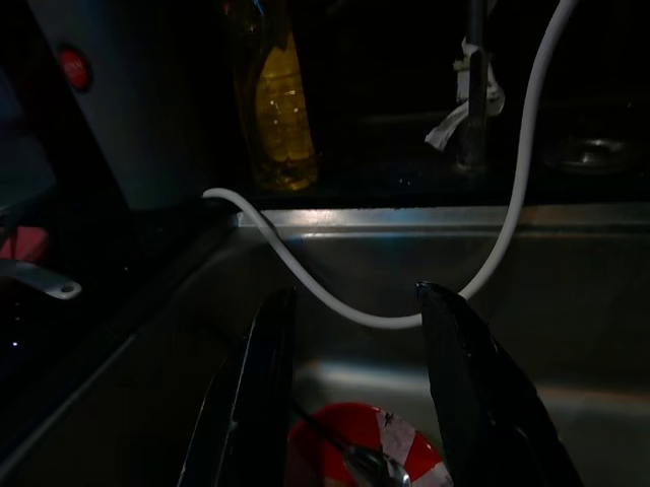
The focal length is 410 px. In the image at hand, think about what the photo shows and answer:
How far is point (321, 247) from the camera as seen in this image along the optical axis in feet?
1.38

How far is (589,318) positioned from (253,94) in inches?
15.66

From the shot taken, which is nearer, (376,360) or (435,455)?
(435,455)

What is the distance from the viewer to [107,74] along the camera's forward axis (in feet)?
1.31

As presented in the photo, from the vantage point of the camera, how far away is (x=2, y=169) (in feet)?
1.67

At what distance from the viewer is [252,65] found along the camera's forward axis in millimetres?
423

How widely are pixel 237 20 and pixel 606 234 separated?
390mm

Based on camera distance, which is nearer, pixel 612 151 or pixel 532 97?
pixel 532 97

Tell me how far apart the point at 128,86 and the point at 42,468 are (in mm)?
330

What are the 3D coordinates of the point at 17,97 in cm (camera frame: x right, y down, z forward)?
(-39.5, -17.6, 52.7)

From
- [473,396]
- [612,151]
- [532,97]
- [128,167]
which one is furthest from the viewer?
[128,167]

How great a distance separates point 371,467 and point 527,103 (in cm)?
33.6

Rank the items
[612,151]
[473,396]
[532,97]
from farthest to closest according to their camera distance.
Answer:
[612,151]
[532,97]
[473,396]

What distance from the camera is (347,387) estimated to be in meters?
0.45

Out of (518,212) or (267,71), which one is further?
(267,71)

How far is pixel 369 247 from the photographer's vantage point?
1.340 ft

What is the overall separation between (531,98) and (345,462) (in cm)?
34.7

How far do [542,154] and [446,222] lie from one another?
0.12 metres

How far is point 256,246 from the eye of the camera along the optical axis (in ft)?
1.41

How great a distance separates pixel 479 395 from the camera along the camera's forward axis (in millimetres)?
68

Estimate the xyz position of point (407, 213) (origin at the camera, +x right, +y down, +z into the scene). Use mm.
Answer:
(80, -21, 402)

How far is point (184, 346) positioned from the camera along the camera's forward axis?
368mm

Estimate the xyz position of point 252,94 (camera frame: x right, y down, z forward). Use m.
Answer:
(-0.078, -0.150, 0.440)
